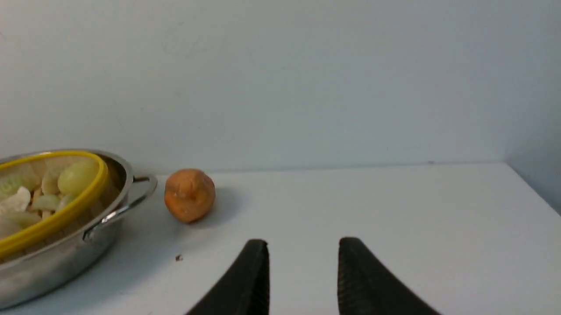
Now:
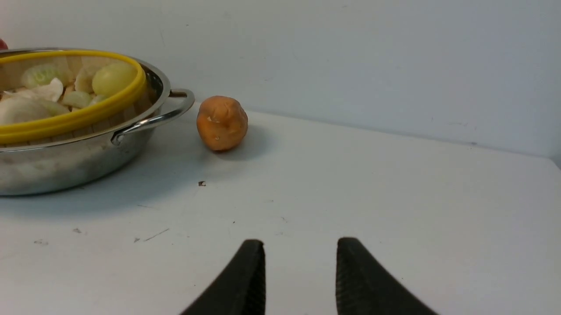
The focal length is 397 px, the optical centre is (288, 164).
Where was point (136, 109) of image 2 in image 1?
[102, 202]
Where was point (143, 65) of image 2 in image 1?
[103, 157]
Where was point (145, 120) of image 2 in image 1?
[113, 212]
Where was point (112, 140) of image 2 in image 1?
[84, 238]
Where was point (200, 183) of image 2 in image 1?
[177, 258]
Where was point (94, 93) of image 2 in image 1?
[61, 193]
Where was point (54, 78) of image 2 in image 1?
[20, 187]
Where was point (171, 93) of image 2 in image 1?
[134, 179]
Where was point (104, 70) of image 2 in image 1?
[67, 171]
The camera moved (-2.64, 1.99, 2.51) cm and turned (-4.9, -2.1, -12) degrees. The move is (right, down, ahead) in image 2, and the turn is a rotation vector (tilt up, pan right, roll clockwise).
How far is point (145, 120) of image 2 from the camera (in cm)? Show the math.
Match in image 1: (113, 212)
Lens distortion: small
Without the rotation = (113, 212) rotated by (4.9, 2.1, 12) degrees = (128, 142)
Shift in y = 142 - 120 = 22 px
Pixels from centre = 142 - 164 = -22 px
Depth = (focal length * move down - pixels from centre * move ahead) / shift = (397 * 1.99 - (-22) * 2.51) / 22 = (790.03 - (-55.22)) / 22 = 845.25 / 22 = 38.4 cm
